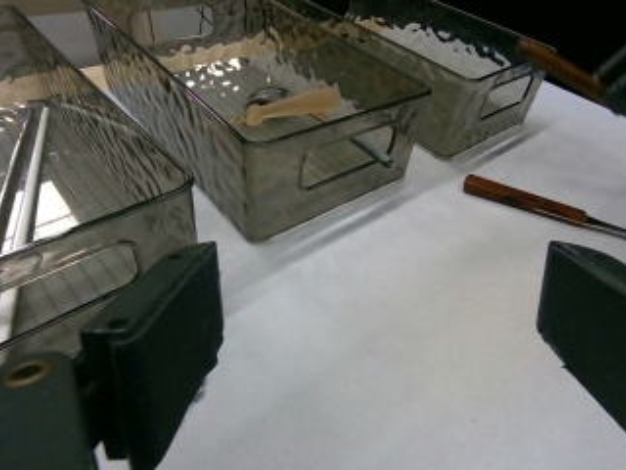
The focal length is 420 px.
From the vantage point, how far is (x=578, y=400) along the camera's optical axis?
214 millimetres

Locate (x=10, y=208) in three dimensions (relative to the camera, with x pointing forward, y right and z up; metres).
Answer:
(0.280, -0.189, 0.017)

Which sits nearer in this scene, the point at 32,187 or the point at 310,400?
the point at 310,400

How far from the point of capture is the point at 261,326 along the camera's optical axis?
0.235 metres

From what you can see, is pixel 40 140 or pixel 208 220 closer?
pixel 208 220

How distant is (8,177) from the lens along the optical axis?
0.987 feet

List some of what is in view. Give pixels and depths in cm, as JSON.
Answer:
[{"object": "fork", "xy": [568, 210], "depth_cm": 31.8}]

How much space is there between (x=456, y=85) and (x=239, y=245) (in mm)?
211

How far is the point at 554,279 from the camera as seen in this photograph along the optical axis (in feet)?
0.273

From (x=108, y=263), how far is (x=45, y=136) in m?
0.152

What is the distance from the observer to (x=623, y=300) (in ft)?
0.219

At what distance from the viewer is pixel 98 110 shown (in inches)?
10.44

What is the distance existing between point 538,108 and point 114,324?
1.725 feet

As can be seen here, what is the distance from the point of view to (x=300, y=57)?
0.404 metres

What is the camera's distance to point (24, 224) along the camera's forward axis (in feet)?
0.890

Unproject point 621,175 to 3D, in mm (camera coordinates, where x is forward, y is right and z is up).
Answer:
(384, 298, 58)

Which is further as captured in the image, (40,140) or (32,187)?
(40,140)
